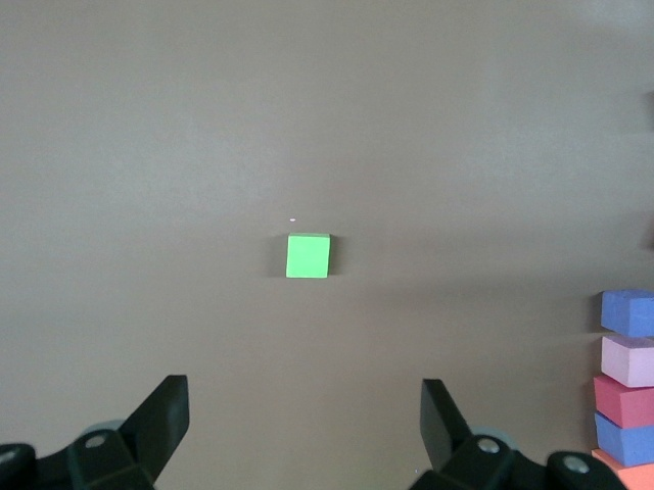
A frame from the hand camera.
What's the z-distance of the green block at pixel <308, 256> from the camera?
=> 56.9 cm
Is the surface at <589, 464> set back farther from the camera than the surface at <335, 267>?
=> no
Please give distance of the green block at pixel <308, 256> from the surface at <610, 47>.
=> 56.0 cm
distance from camera to the surface at <610, 47>?
=> 60.0 cm
camera to the surface at <189, 441> distance pls
=> 66.2 cm
If I'm looking through this camera, how far away is the surface at <472, 68>?
=> 60.0 cm
Need depth of the surface at <54, 151> from the camera.
=> 60.1 cm
